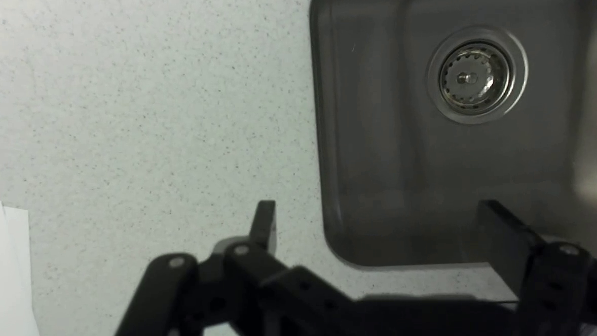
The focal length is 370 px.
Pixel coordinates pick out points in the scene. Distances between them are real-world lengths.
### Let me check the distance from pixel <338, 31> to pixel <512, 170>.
0.278 m

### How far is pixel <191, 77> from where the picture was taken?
0.313 m

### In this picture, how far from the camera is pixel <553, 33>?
0.424 m

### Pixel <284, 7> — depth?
0.294 m

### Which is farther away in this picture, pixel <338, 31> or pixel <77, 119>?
pixel <338, 31>

